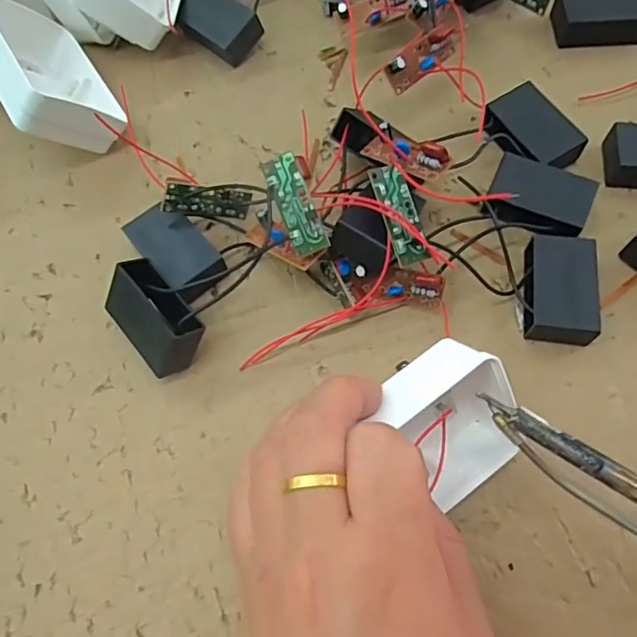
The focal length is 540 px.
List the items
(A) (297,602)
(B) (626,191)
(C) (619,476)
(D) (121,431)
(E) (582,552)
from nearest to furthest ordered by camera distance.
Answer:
(A) (297,602)
(C) (619,476)
(E) (582,552)
(D) (121,431)
(B) (626,191)

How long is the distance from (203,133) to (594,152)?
0.21 metres

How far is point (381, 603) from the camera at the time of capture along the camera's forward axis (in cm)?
13.2

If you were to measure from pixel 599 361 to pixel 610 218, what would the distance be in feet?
0.26

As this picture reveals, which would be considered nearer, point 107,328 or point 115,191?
point 107,328

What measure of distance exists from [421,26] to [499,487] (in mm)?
234

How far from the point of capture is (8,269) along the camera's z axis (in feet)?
0.91

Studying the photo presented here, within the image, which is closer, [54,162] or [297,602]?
[297,602]

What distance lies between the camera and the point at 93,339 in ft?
0.85

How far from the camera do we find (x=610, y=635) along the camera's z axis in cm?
20.4

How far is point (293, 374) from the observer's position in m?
0.25

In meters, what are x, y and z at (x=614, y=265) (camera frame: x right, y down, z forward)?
(0.144, -0.026, 0.263)

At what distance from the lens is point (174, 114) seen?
314mm

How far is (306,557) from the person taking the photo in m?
0.14

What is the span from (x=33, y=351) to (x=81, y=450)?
0.187ft

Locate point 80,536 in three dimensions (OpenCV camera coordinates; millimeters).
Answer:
(-99, 91, 225)

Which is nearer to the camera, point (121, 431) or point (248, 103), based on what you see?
point (121, 431)

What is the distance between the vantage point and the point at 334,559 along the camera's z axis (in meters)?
0.14

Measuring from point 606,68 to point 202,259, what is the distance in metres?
0.26

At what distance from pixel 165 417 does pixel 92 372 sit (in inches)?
1.72

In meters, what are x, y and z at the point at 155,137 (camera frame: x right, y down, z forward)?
(-0.093, -0.103, 0.306)

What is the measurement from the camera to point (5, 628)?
0.694 feet

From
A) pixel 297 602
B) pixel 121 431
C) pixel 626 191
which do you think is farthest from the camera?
pixel 626 191
